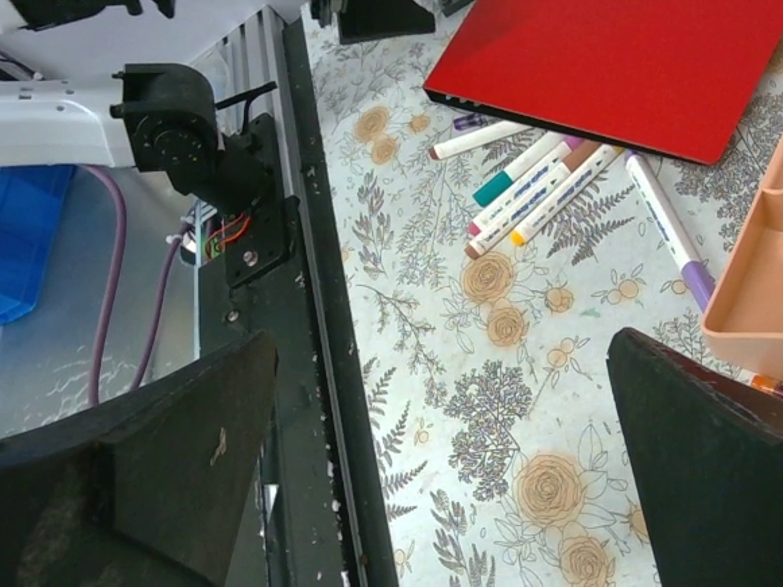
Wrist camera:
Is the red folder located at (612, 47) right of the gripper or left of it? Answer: That's right.
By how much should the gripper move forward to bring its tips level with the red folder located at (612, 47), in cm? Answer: Around 30.1 centimeters to go.
